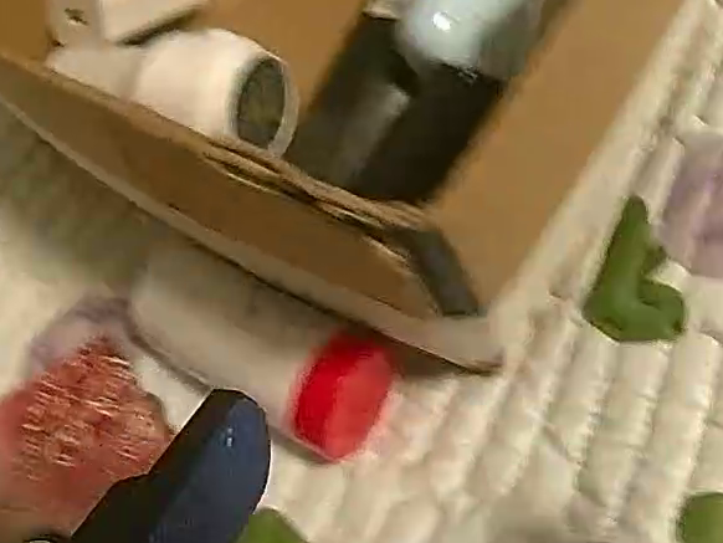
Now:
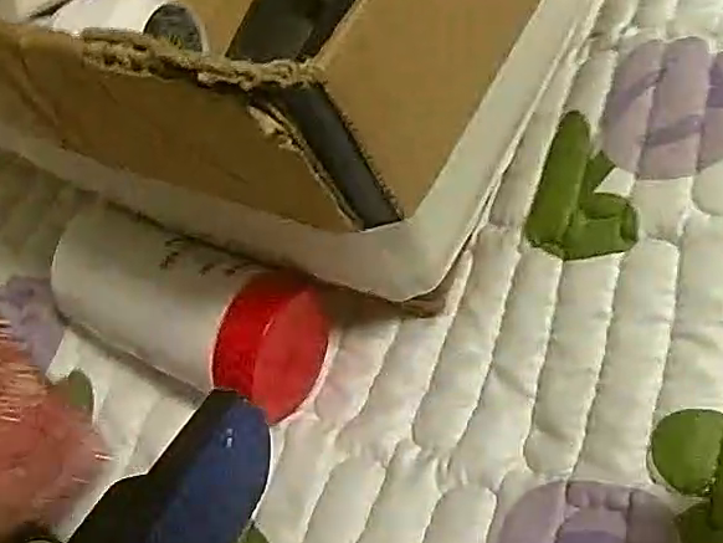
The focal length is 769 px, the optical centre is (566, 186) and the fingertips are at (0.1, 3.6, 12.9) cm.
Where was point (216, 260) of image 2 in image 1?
[297, 313]
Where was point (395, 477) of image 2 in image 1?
[448, 520]
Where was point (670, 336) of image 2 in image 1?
[704, 423]
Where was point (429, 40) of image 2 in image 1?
[526, 165]
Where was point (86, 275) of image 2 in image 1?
[170, 310]
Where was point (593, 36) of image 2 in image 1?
[661, 122]
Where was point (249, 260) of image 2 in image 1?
[327, 313]
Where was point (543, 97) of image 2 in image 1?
[610, 186]
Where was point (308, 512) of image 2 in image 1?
out of view
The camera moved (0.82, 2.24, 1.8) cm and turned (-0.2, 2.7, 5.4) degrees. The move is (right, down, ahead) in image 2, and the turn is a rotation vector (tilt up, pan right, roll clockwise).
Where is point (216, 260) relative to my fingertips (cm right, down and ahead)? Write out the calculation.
In image 1: (297, 313)
Lens distortion: large, but it has little effect on this depth
Without the rotation = (297, 313) rotated by (0.2, -2.7, -5.4) degrees = (269, 339)
Shift in y = 339 − 260 = 79 px
Pixels from centre = 339 − 186 = 153 px
Depth = (focal length × move down − pixels from centre × move ahead) / shift = (769 × 2.24 − 153 × 1.8) / 79 = (1722.56 − 275.4) / 79 = 1447.16 / 79 = 18.3 cm
Right of the camera ≈ -9.0 cm
Down from the camera ≈ 1.9 cm
From the fingertips = (right, down, depth) − fingertips = (-9.0, 1.9, 18.3) − (0.1, 3.6, 12.9) = (-9.1, -1.7, 5.4) cm
Between the fingers? no
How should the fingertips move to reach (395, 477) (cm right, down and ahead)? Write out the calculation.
In image 1: (448, 520)
Lens distortion: too large to triangulate
Depth by eye ≈ 16.5 cm
Right of the camera ≈ -3.9 cm
Down from the camera ≈ 6.7 cm
From the fingertips = (right, down, depth) − fingertips = (-3.9, 6.7, 16.5) − (0.1, 3.6, 12.9) = (-4.0, 3.1, 3.6) cm
Between the fingers? no
